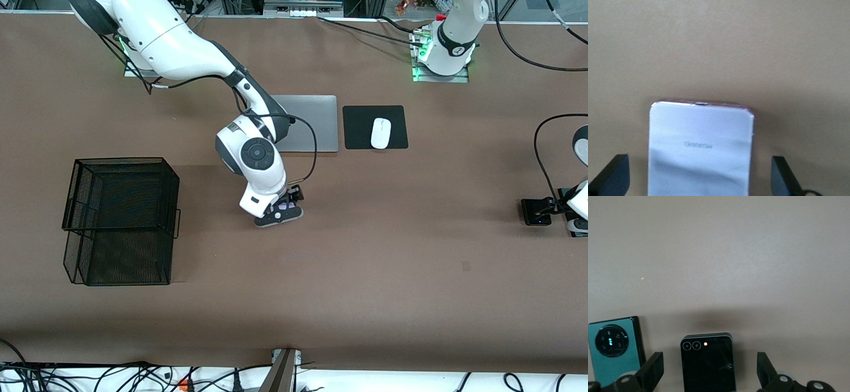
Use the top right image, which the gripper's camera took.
distance from fingertips to the lilac phone at pixel (700, 157): 0.8 centimeters.
